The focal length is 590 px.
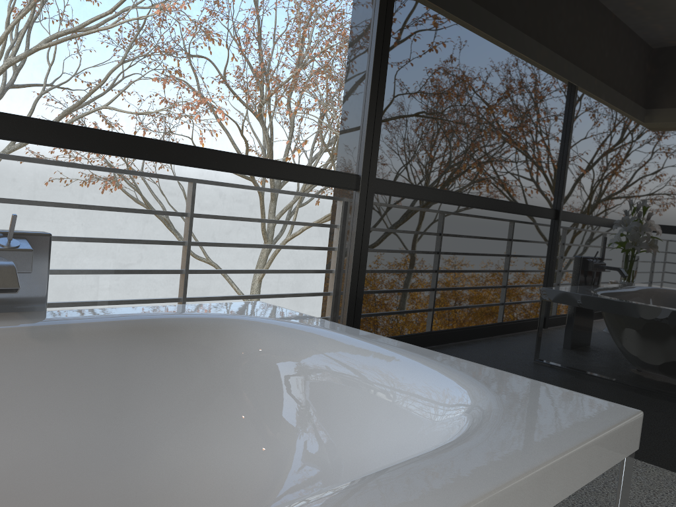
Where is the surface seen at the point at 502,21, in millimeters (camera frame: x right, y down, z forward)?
(789, -1083, 2803)

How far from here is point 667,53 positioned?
230cm

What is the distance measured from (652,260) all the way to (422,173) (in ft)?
3.96

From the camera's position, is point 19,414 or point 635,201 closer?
point 19,414

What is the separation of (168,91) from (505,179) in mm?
2580

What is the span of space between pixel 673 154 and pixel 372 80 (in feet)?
5.30

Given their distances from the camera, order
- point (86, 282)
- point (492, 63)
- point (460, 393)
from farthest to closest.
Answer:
point (86, 282)
point (492, 63)
point (460, 393)

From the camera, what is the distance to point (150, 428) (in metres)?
1.58

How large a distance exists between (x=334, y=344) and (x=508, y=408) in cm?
62

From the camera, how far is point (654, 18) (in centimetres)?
234

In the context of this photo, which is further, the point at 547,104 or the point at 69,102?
the point at 69,102

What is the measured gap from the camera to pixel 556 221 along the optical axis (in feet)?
8.51

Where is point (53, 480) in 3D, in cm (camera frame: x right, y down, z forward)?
(-67, 55, 138)

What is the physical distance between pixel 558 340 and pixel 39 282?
2055mm

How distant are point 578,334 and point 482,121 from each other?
1102mm

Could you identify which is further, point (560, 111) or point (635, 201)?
point (560, 111)

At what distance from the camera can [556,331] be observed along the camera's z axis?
8.46ft

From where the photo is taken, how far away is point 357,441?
150cm

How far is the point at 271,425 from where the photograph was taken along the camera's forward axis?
5.43 ft

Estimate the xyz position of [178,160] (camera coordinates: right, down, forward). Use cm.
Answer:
(-68, -37, 251)

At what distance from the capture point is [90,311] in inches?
65.6

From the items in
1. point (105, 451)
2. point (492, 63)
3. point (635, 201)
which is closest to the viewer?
point (105, 451)

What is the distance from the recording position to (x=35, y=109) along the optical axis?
361 centimetres
